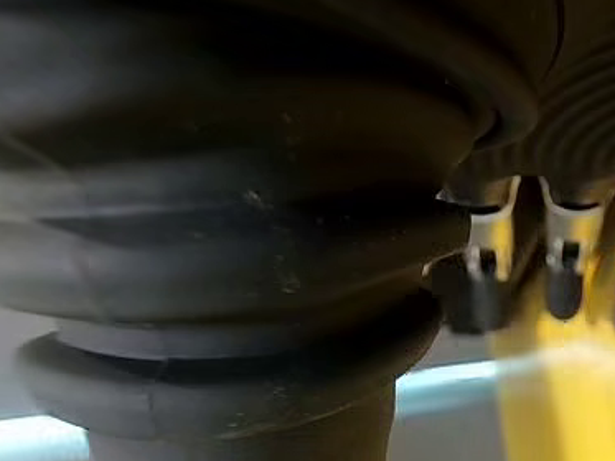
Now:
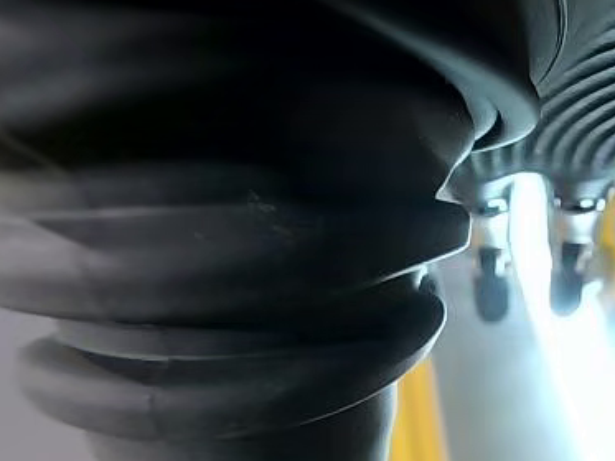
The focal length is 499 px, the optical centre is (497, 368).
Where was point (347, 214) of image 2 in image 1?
on the gripper
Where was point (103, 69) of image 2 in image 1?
on the gripper
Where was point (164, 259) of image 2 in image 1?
on the gripper
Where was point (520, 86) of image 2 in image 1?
on the gripper
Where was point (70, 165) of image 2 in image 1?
on the gripper
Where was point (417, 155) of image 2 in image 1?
on the gripper
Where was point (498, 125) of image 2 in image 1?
on the gripper
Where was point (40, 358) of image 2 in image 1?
on the gripper
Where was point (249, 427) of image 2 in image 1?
on the gripper
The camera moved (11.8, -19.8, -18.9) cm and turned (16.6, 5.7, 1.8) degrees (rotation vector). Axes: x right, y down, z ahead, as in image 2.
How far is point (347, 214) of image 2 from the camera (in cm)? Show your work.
Same point in image 1: it moves with the camera, so can't triangulate
Estimated depth ≈ 5.2 cm
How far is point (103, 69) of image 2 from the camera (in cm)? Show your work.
Same point in image 1: it moves with the camera, so can't triangulate
Estimated depth ≈ 3.7 cm
